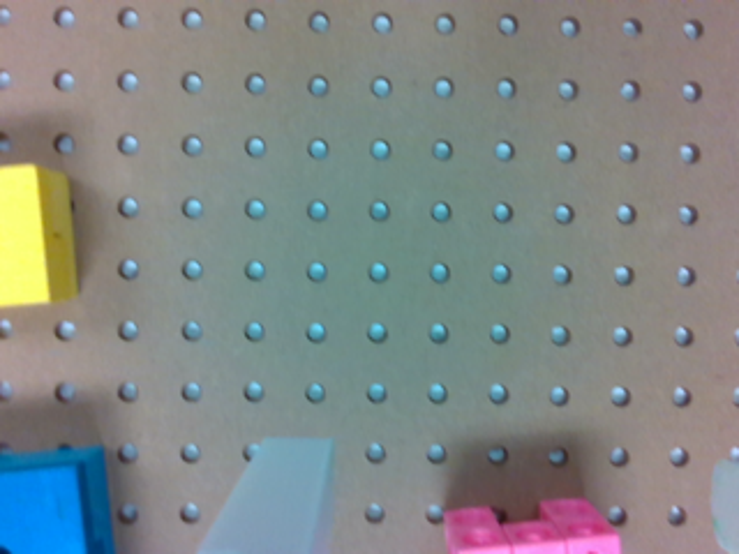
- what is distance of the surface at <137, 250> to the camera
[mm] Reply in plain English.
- The surface at <137, 250> is at a depth of 278 mm.
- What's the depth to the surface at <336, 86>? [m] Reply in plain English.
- In camera coordinates, the surface at <336, 86> has a depth of 0.278 m.
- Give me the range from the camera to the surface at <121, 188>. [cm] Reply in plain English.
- Relative to the camera, the surface at <121, 188> sits at a depth of 27.8 cm.
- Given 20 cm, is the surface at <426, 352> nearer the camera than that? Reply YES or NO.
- NO
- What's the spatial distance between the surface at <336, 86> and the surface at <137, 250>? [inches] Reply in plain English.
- Taking depth into account, the surface at <336, 86> and the surface at <137, 250> are 4.0 in apart.
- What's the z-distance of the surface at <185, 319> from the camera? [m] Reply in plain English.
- Along the camera's viewing axis, the surface at <185, 319> is 0.280 m out.
